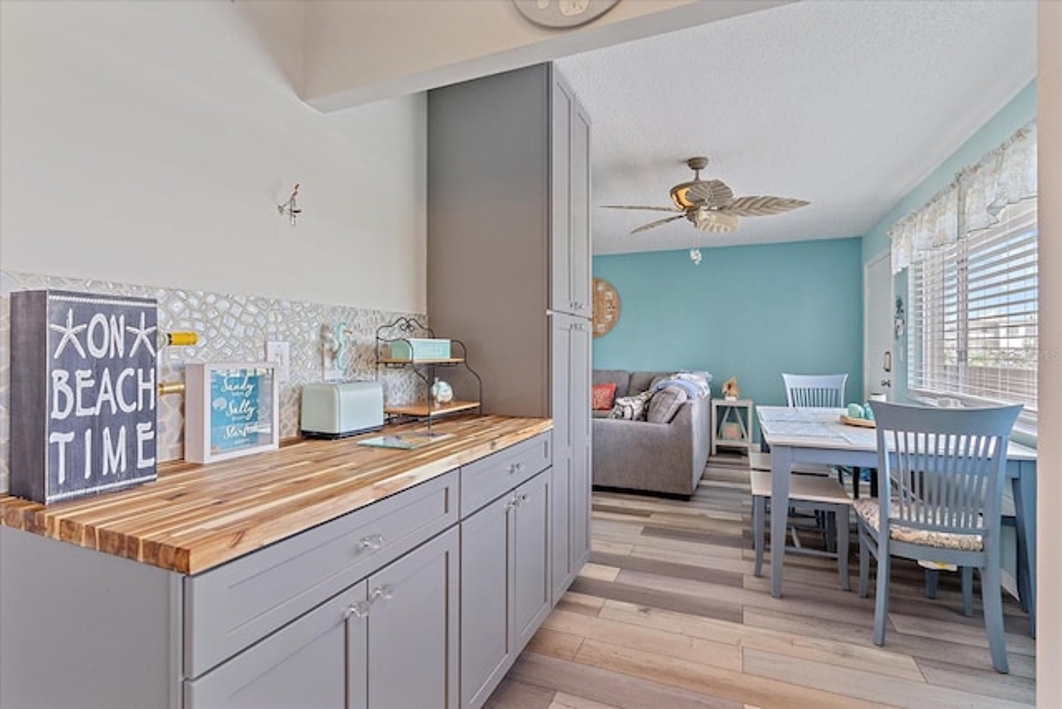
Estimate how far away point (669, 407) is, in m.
3.961
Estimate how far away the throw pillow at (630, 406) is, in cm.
414.3
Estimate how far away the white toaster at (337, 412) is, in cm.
161.0
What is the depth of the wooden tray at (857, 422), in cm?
277.4
